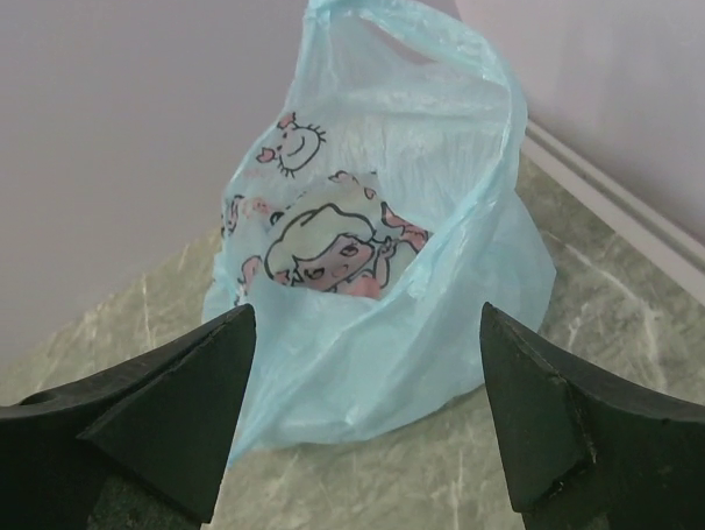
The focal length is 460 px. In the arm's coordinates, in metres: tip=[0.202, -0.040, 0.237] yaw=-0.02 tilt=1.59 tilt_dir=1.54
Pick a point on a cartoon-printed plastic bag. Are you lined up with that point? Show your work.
Cartoon-printed plastic bag: pixel (376, 220)
Going straight down, the gripper lands at: (531, 492)
Gap right in the picture ≈ -0.104 m
Gap up in the picture ≈ 0.275 m
Picture right, in the arm's axes = (cos(yaw), sin(yaw)) = (cos(-0.02), sin(-0.02)) = (1.000, -0.020)
Picture up, in the arm's axes = (-sin(yaw), cos(yaw)) = (0.020, 1.000)
Move = gap right × picture right + gap up × picture up = -0.104 × (1.000, -0.020) + 0.275 × (0.020, 1.000) = (-0.098, 0.277) m
New position = tip + move = (0.202, -0.040) + (-0.098, 0.277) = (0.104, 0.237) m
Length of the move = √((-0.098)² + 0.277²) = 0.294 m
Lined up (within 0.02 m)? 0.294 ≥ 0.02, so no
